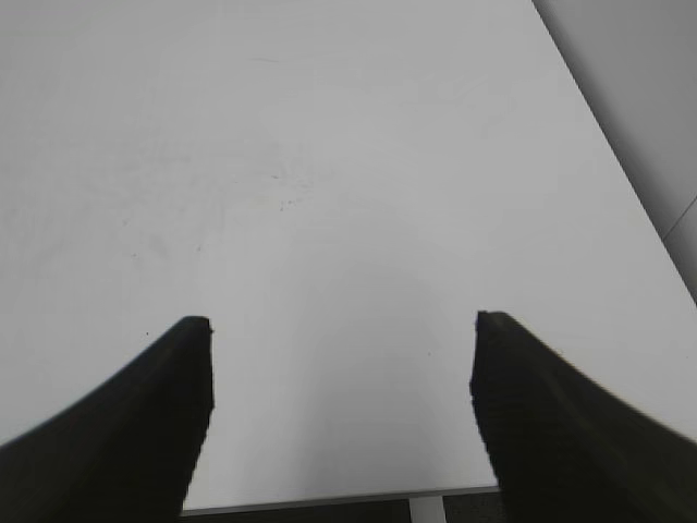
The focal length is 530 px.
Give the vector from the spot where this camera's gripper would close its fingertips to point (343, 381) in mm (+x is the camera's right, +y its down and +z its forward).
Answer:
(-4, 71, 246)

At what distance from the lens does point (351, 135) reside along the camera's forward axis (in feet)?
1.696

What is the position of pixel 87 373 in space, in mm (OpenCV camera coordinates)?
(-178, 89, 365)

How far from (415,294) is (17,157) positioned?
37.6 centimetres

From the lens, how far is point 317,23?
0.632 meters

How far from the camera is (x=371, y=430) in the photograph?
13.71 inches

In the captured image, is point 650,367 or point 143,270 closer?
point 650,367

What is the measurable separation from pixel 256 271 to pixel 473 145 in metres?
0.243

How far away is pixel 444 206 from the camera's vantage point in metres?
0.466

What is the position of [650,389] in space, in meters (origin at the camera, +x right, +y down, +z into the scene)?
(0.207, 0.102, 0.371)

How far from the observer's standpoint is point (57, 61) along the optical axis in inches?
22.51

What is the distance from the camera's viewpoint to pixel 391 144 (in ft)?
1.678

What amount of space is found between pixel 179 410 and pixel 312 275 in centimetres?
32.1

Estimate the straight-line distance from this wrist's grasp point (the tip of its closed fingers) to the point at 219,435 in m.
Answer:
0.257

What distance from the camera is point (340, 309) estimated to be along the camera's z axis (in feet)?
1.316

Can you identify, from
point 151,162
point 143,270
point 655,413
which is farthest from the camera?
point 151,162

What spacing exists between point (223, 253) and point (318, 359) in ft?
0.393

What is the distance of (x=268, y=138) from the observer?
0.511m

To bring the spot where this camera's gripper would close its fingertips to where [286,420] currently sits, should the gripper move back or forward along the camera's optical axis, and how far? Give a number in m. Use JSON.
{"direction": "forward", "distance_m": 0.230}

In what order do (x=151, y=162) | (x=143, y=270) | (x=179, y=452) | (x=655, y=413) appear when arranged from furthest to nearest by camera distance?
(x=151, y=162) → (x=143, y=270) → (x=655, y=413) → (x=179, y=452)

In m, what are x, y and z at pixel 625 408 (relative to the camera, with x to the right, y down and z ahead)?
(0.042, 0.025, 0.082)

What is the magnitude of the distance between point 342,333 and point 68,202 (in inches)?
10.32

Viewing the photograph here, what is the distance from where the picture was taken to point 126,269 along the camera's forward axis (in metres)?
0.416

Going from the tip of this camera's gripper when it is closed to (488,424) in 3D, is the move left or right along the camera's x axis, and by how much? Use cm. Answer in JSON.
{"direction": "right", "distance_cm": 3.0}

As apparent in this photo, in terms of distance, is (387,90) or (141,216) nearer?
(141,216)

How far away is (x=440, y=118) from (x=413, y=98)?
0.129ft

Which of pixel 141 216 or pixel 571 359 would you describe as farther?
pixel 141 216
